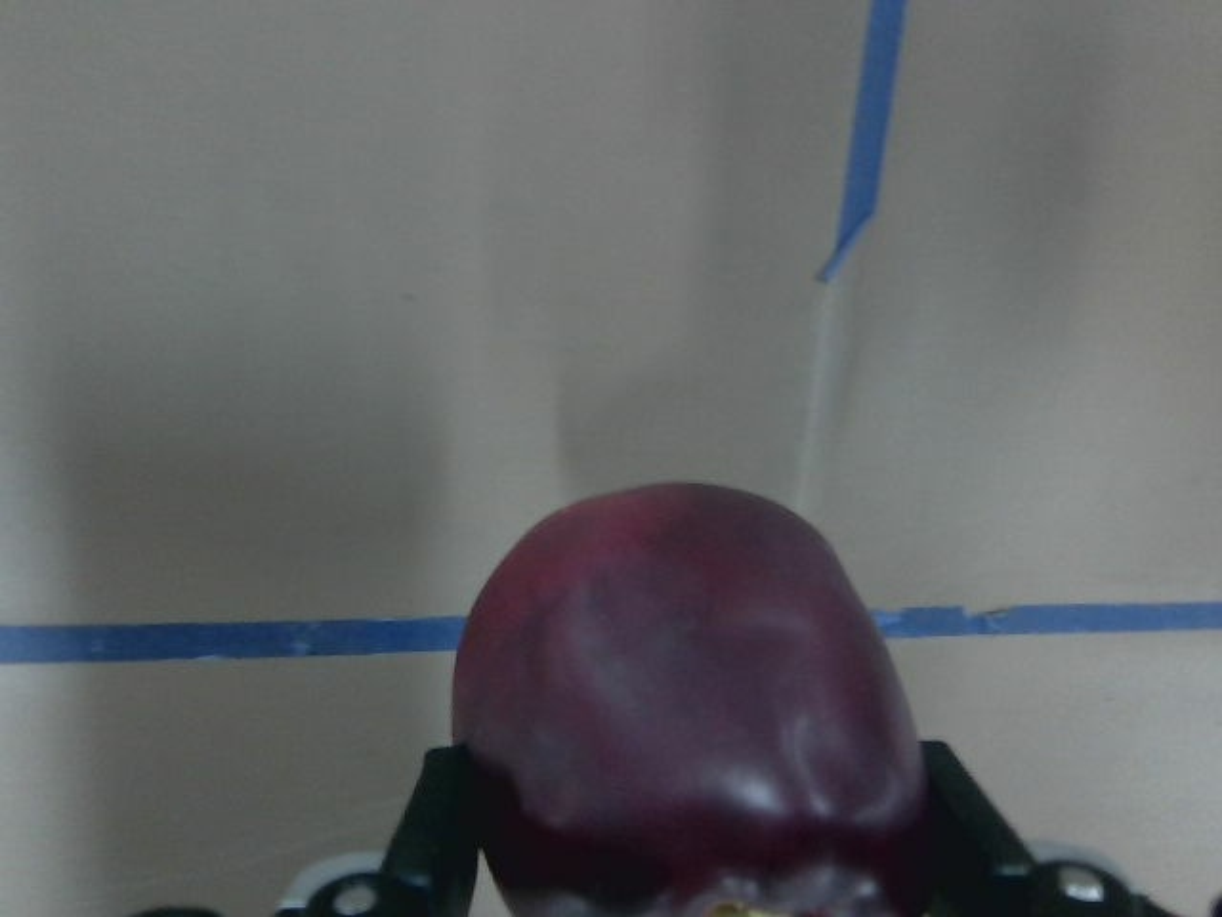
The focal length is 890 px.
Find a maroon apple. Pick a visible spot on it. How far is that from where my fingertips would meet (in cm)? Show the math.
Where the fingertips would meet: pixel (684, 779), depth ≈ 16.0 cm
Maroon apple: pixel (684, 725), depth ≈ 13.8 cm
Forward = object depth - fingertip depth = 13.8 - 16.0 = -2.2 cm
Right of the fingertips ≈ -0.2 cm
Down from the fingertips ≈ -1.6 cm
Distance = √(forward² + right² + down²) = √((-2.2)² + (-0.2)² + (-1.6)²) = 2.7 cm
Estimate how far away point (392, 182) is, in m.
0.209
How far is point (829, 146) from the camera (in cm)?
22.8
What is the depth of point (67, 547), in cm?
21.3
